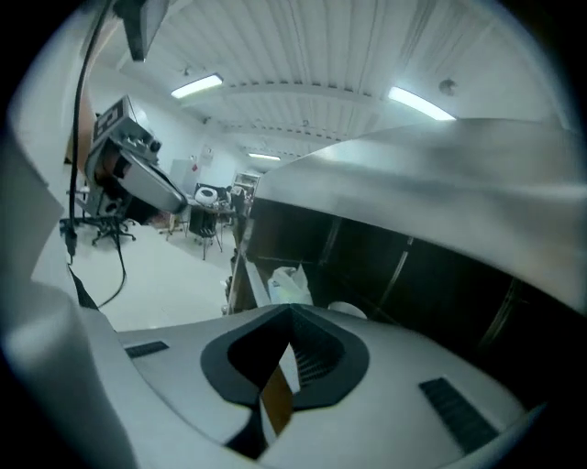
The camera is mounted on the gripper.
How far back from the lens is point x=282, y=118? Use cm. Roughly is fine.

about 231 cm

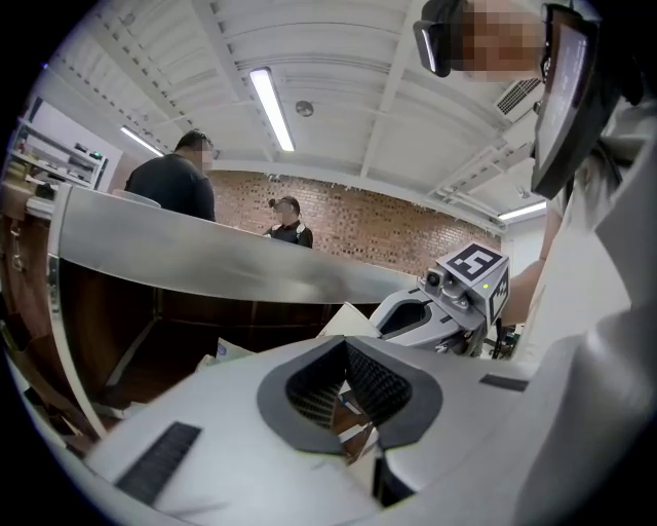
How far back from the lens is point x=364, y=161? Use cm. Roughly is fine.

about 206 cm

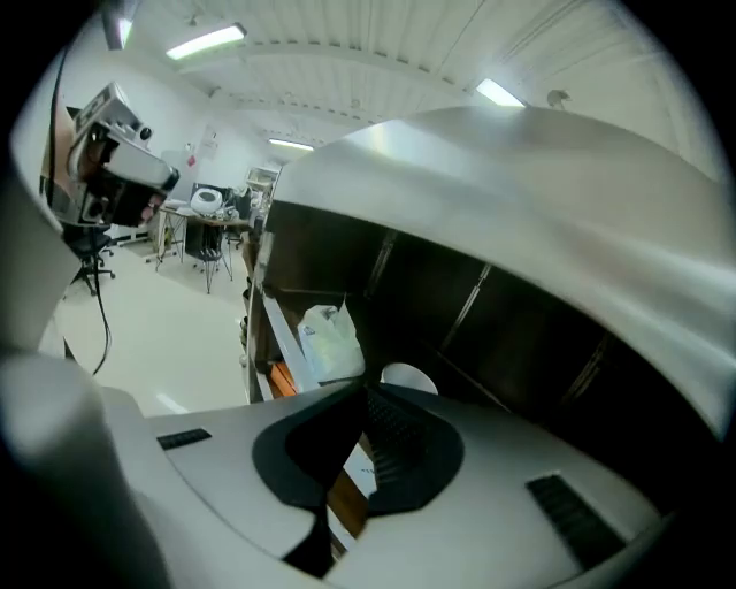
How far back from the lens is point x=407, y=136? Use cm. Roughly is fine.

about 9 cm

